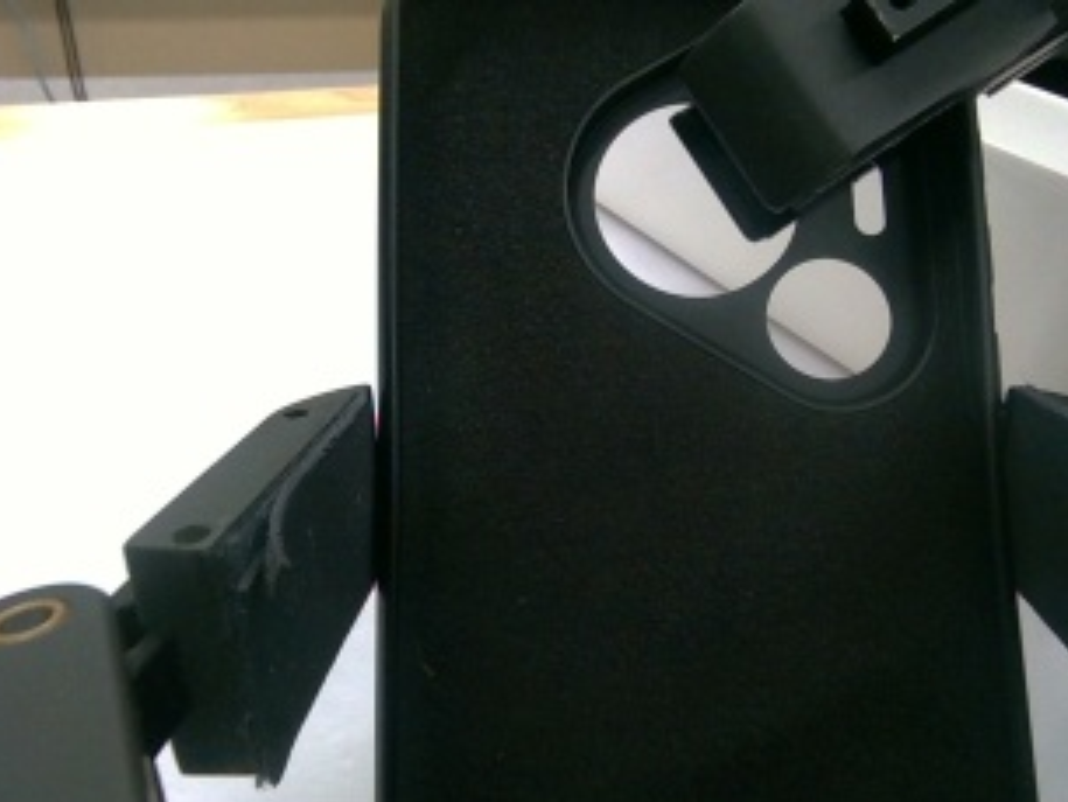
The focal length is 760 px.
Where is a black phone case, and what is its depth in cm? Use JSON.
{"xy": [702, 625], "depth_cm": 8.7}
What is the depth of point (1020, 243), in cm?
21.8
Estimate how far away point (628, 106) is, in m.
0.11
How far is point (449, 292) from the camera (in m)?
0.10
